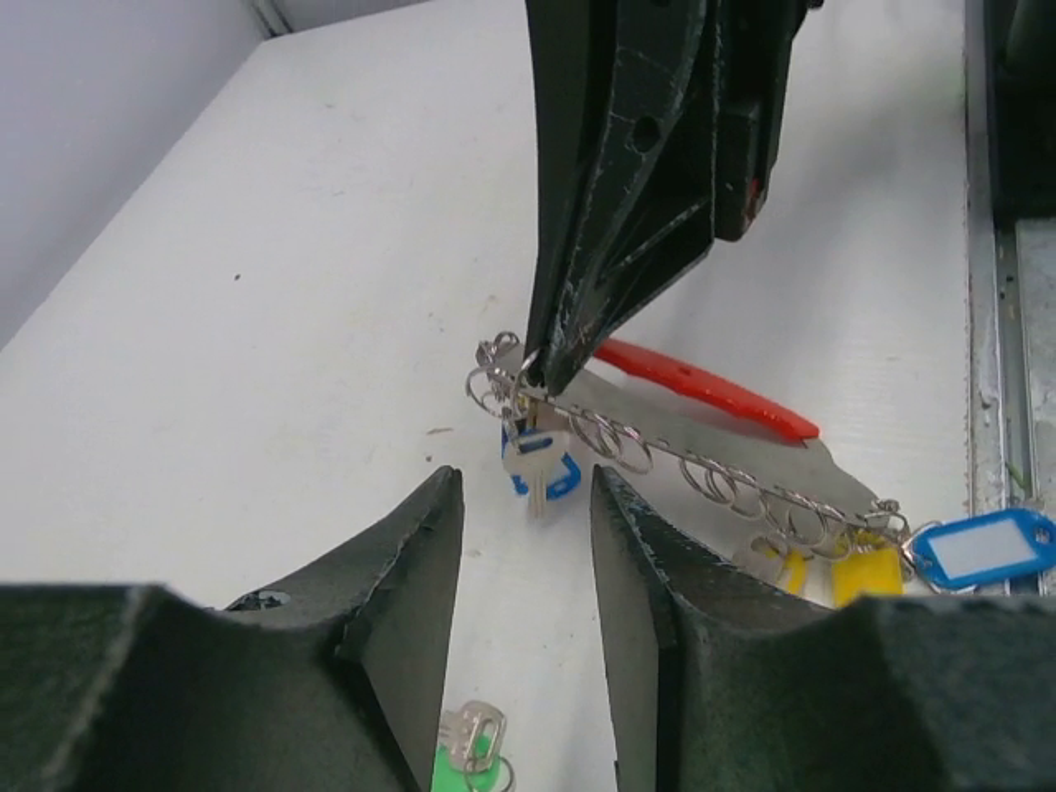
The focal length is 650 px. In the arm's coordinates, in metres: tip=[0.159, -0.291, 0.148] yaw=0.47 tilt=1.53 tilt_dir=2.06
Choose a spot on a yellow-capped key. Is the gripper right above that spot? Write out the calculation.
Yellow-capped key: at (863, 573)
Where the gripper would land: (640, 642)
Offset right in the picture: about 0.082 m
Offset up in the picture: about 0.014 m
Picture right, in the arm's axes = (cos(yaw), sin(yaw)) = (cos(0.47), sin(0.47)) = (0.892, 0.453)
Picture up, in the arm's axes = (-sin(yaw), cos(yaw)) = (-0.453, 0.892)
Move = offset right * picture right + offset up * picture up = 0.082 * (0.892, 0.453) + 0.014 * (-0.453, 0.892) = (0.067, 0.050) m
Target = tip + move = (0.159, -0.291) + (0.067, 0.050) = (0.226, -0.241) m
Distance to move = sqrt(0.067^2 + 0.050^2) = 0.084 m
Lined up (within 0.02 m)? 0.084 >= 0.02, so no
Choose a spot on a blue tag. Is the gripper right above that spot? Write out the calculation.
Blue tag: at (1002, 545)
Where the gripper would land: (640, 642)
Offset right in the picture: about 0.129 m
Offset up in the picture: about 0.022 m
Picture right, in the arm's axes = (cos(yaw), sin(yaw)) = (cos(0.47), sin(0.47)) = (0.892, 0.453)
Picture up, in the arm's axes = (-sin(yaw), cos(yaw)) = (-0.453, 0.892)
Move = offset right * picture right + offset up * picture up = 0.129 * (0.892, 0.453) + 0.022 * (-0.453, 0.892) = (0.105, 0.078) m
Target = tip + move = (0.159, -0.291) + (0.105, 0.078) = (0.264, -0.213) m
Distance to move = sqrt(0.105^2 + 0.078^2) = 0.131 m
Lined up (within 0.02 m)? 0.131 >= 0.02, so no
